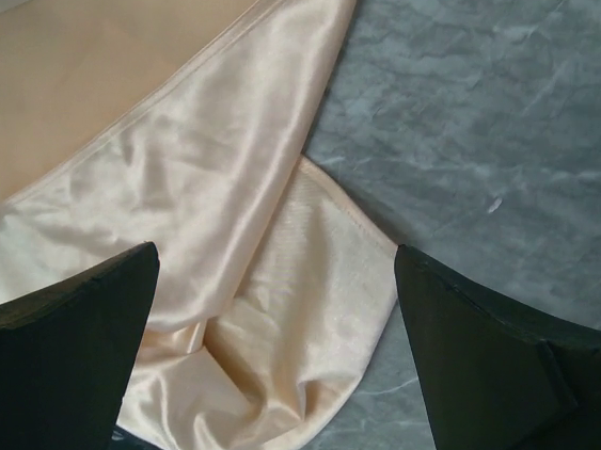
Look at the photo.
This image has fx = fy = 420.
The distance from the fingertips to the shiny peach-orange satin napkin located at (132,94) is 6 inches.
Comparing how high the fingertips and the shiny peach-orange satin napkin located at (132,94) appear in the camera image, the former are lower.
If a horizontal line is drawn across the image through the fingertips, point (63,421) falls below it.
